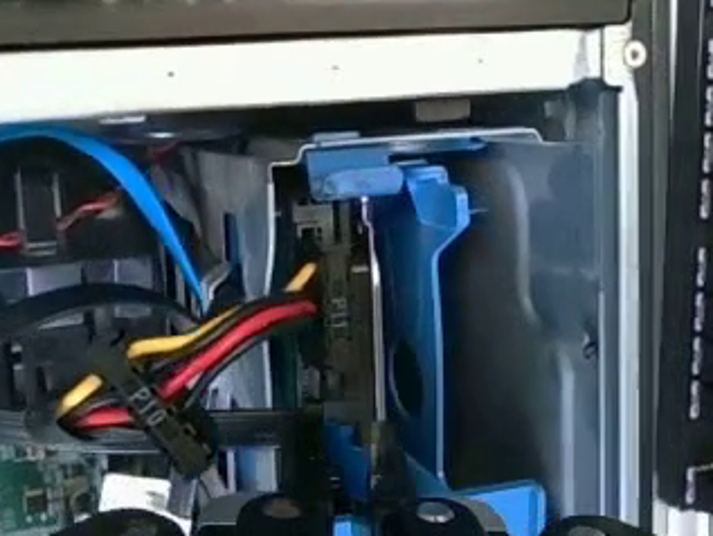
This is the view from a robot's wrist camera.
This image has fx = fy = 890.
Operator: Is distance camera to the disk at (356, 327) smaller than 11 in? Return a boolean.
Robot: True
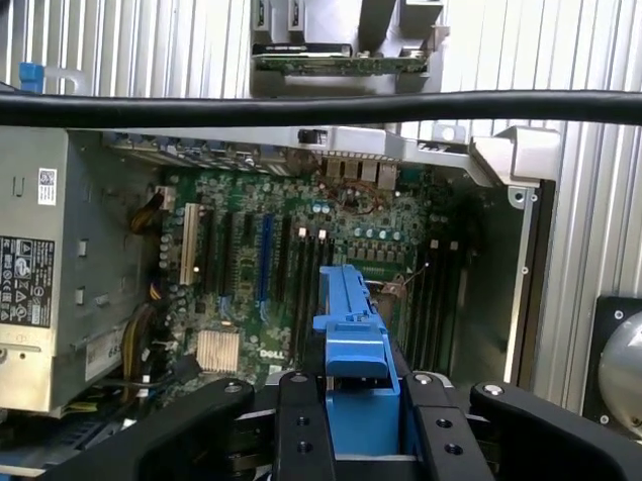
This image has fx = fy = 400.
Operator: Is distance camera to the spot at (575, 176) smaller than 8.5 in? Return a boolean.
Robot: False
